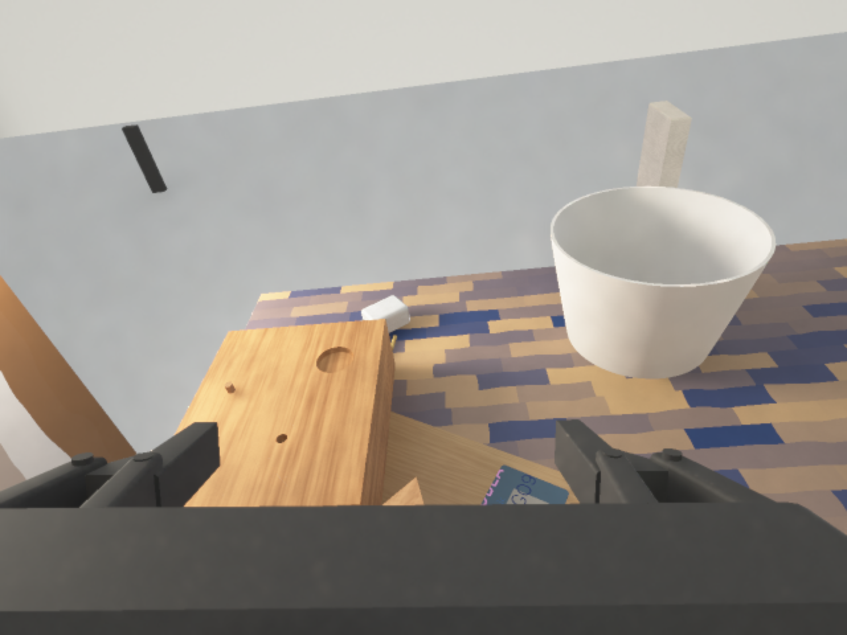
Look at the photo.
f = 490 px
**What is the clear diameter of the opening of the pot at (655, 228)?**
0.17 m.

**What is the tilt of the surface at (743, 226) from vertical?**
10 deg.

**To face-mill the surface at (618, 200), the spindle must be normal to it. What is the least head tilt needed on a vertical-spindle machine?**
80 deg.

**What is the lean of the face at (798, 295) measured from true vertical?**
90 deg.

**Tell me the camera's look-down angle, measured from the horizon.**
38 deg.

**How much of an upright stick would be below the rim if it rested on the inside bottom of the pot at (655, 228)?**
0.11 m.

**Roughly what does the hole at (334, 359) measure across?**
0.03 m.

